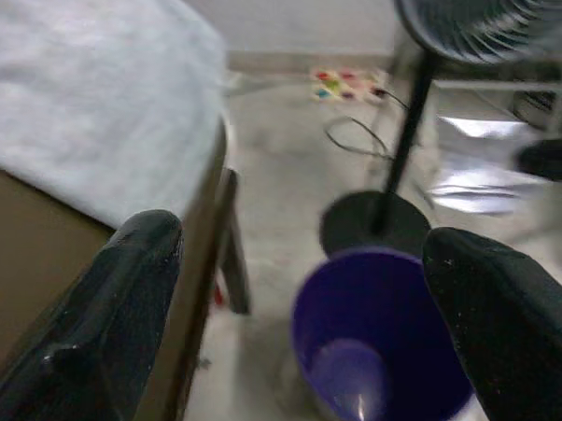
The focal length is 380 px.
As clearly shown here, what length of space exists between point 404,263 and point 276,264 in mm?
385

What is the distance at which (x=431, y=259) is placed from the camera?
99 millimetres

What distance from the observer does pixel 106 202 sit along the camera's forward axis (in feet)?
0.643

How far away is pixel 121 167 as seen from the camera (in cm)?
20.3

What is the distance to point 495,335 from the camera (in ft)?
0.236

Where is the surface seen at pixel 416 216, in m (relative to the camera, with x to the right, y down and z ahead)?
(0.354, 0.015, 0.995)

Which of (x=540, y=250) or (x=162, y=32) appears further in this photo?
(x=540, y=250)

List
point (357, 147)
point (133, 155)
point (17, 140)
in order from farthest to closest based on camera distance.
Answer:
point (357, 147)
point (133, 155)
point (17, 140)

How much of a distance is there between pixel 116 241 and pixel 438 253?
76mm

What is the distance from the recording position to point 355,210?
1.008 meters

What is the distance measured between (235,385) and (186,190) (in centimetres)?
66.8

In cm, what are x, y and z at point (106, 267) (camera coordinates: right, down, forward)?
(-3.2, 1.0, 6.9)

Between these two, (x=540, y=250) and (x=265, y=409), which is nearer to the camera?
(x=265, y=409)

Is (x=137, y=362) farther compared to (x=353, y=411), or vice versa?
(x=353, y=411)

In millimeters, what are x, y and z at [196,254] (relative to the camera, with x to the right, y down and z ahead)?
(-73, 38, 328)

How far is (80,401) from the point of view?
5.7cm

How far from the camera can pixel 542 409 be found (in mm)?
61

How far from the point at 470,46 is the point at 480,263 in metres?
0.506

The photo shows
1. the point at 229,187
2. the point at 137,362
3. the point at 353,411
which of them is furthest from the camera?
the point at 353,411

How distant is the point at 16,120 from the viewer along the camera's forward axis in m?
0.166

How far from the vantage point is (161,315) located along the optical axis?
8.8cm

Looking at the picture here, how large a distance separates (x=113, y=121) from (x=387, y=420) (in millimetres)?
708

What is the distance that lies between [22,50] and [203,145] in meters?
0.112
